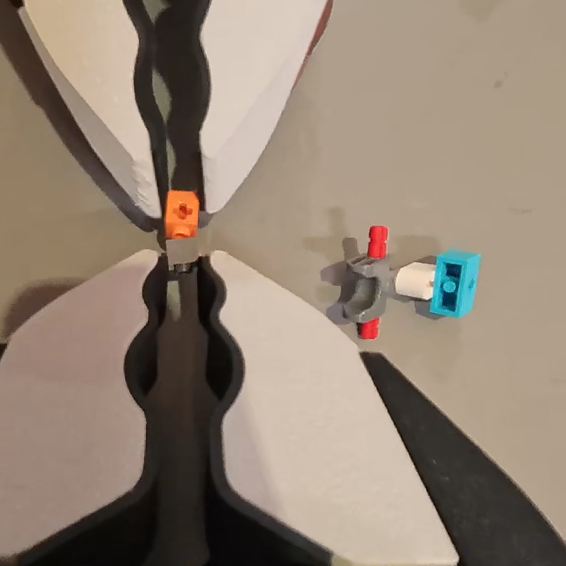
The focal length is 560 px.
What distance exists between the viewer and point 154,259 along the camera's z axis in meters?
0.118

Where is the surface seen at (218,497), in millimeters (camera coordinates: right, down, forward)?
(-9, 28, 71)

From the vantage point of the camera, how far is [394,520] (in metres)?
0.072

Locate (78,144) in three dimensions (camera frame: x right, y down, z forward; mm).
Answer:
(-63, -42, 163)

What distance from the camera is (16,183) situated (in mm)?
155

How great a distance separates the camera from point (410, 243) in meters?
0.174

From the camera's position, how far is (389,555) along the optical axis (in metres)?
0.068

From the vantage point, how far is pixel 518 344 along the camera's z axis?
171 mm

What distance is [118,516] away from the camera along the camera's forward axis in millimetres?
66

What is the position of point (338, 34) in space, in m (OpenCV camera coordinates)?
(0.016, -0.082, 0.192)

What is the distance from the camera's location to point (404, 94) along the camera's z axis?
0.189 meters

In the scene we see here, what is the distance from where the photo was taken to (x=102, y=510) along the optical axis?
65 mm
